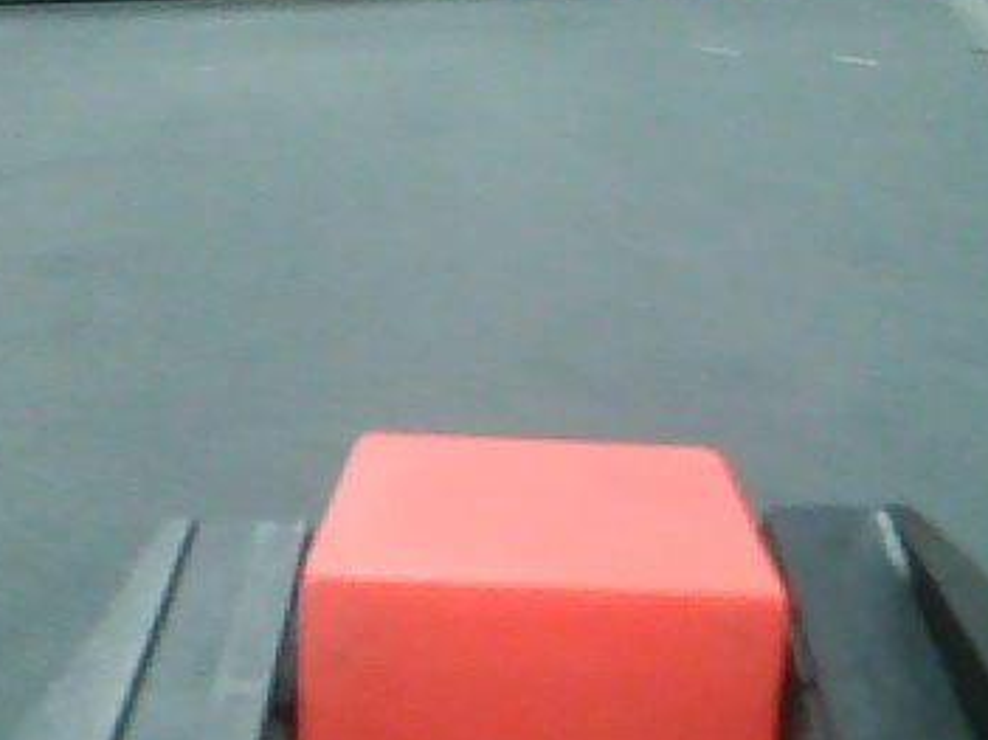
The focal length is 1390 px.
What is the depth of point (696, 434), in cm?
57.0
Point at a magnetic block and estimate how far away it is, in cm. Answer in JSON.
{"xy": [541, 651], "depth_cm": 9.3}
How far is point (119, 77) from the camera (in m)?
0.980
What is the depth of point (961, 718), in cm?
8.6
